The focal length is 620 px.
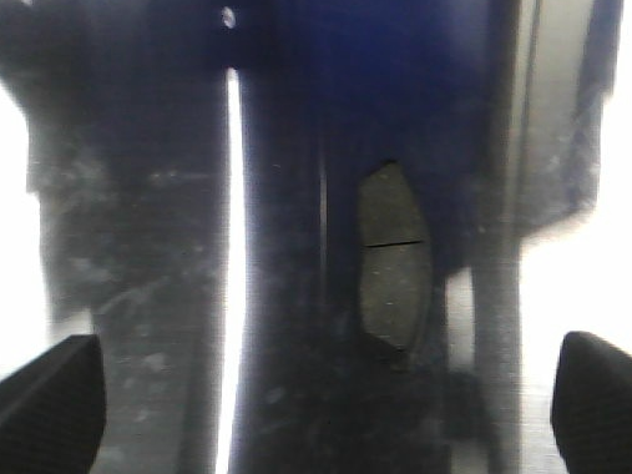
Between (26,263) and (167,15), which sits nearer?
(26,263)

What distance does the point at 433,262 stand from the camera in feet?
1.054

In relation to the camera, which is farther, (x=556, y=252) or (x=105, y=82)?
(x=105, y=82)

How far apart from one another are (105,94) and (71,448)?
13.36 inches

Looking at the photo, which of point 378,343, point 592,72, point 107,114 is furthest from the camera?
point 107,114

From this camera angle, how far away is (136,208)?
0.365 meters

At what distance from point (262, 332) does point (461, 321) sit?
3.99 inches

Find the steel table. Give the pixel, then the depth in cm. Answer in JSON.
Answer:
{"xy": [131, 258], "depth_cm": 35.1}

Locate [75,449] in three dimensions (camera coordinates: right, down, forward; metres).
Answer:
(-0.042, 0.037, 0.111)

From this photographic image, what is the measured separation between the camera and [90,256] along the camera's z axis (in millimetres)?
356

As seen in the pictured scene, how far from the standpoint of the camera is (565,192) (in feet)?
1.066

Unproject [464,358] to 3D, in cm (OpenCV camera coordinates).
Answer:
(7.2, 5.9, 29.8)

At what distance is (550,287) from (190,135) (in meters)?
0.227

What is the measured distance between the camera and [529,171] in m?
0.334

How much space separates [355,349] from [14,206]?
227 mm

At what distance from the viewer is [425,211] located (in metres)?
0.335

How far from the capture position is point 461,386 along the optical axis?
0.959 feet

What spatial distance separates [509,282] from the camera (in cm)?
31.0
